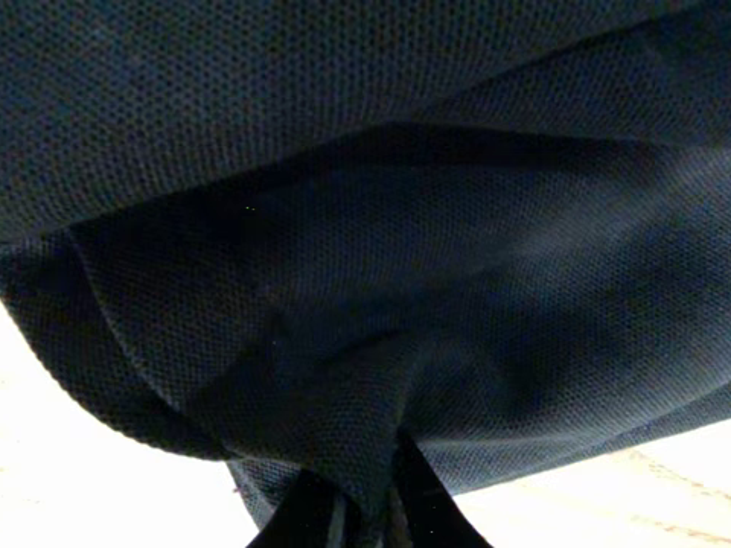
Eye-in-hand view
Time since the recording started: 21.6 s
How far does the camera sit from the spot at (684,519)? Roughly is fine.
About 14 cm
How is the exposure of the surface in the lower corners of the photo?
It is overexposed, with much of it washed out to near white.
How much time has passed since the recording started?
21.6 seconds have passed since the recording started.
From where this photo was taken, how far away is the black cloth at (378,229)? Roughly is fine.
About 8 cm
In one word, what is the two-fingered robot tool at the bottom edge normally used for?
Gripping
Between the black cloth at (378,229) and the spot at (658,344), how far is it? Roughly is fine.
About 6 cm
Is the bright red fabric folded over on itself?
The fabric is folded over on itself, but it is a very dark navy or black, not bright red.
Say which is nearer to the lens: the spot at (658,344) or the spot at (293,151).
The spot at (293,151)
